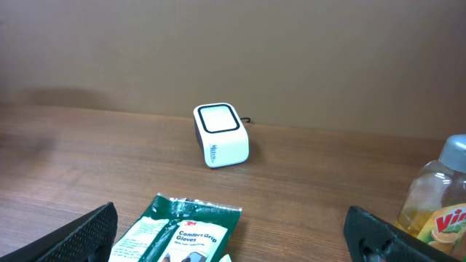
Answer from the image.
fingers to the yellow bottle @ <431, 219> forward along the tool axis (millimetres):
104
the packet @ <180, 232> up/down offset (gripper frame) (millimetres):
162 down
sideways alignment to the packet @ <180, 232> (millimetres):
63 left
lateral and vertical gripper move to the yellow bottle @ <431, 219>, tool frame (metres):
0.20 right, then 0.11 down
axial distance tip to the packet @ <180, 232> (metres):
0.14
